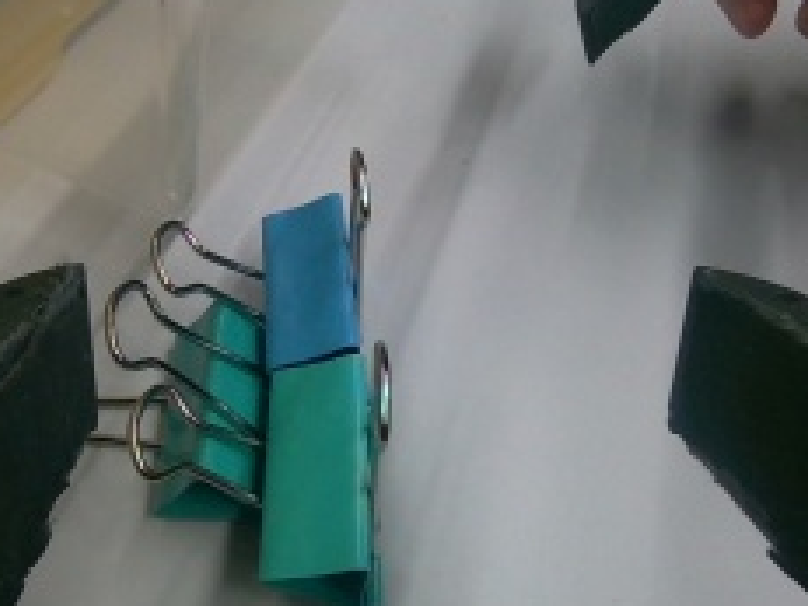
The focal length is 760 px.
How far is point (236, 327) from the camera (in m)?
0.16
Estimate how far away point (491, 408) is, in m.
0.18
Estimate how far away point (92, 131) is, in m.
0.16
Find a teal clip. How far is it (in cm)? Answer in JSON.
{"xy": [327, 411], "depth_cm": 14.7}
